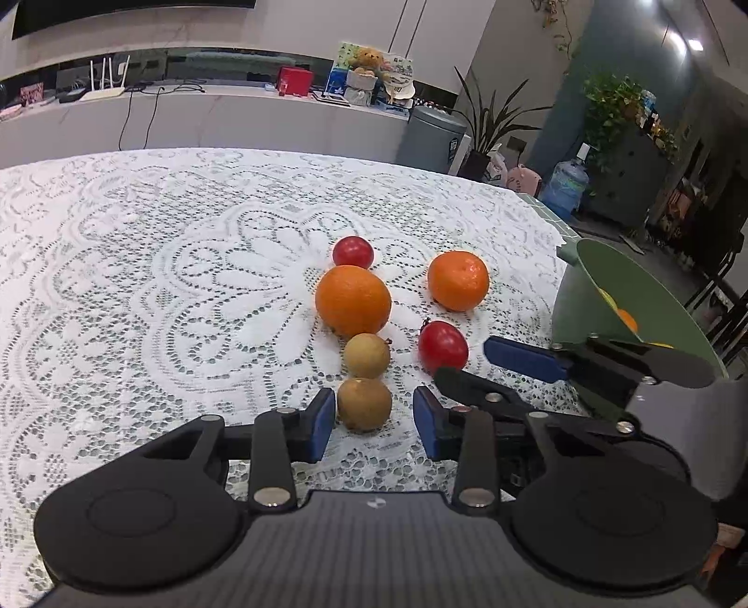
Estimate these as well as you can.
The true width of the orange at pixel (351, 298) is 4.5 centimeters.
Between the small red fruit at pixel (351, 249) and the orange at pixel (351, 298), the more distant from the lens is the small red fruit.
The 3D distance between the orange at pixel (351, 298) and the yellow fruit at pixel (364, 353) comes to 3.2 centimeters.
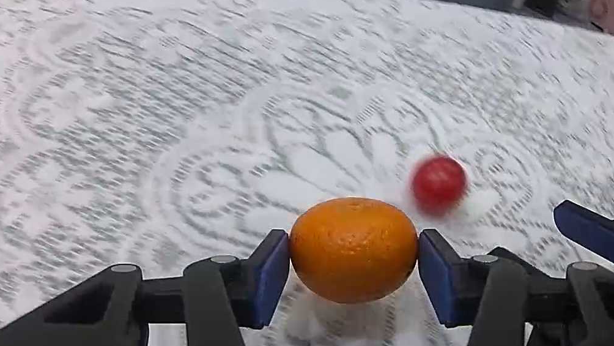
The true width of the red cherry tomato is 3.0 centimeters.
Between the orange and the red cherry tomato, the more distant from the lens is the red cherry tomato.
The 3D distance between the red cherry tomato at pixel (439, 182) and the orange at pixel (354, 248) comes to 10.0 centimeters.
